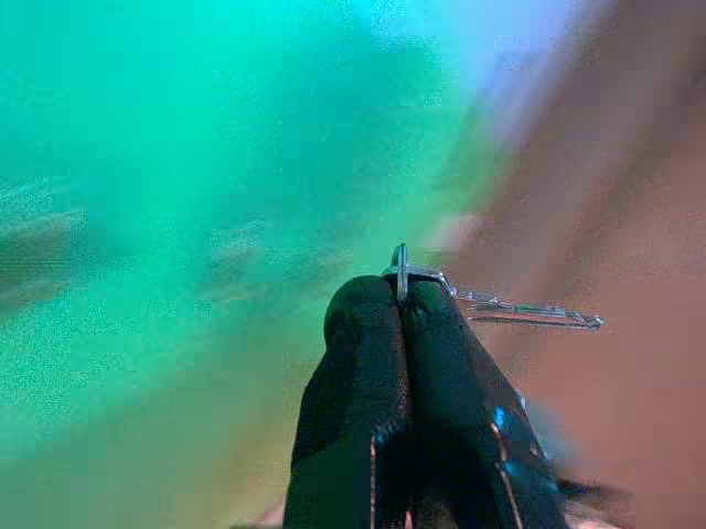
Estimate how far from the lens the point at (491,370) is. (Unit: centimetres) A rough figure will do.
The point at (491,370) sits about 7 centimetres away.
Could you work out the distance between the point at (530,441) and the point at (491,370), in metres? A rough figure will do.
Estimated: 0.01 metres.
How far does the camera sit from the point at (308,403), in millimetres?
66 millimetres, roughly.
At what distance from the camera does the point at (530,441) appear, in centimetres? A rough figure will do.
Depth: 6 centimetres.
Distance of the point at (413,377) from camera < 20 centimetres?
Yes.
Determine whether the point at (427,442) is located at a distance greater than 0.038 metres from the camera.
Yes.
